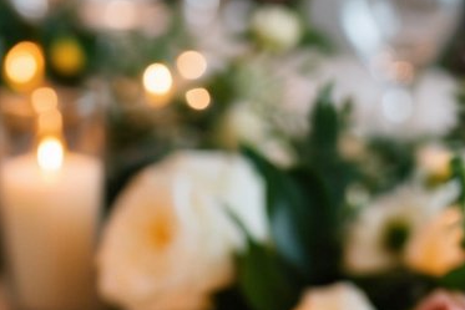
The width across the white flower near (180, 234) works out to 0.076 metres.
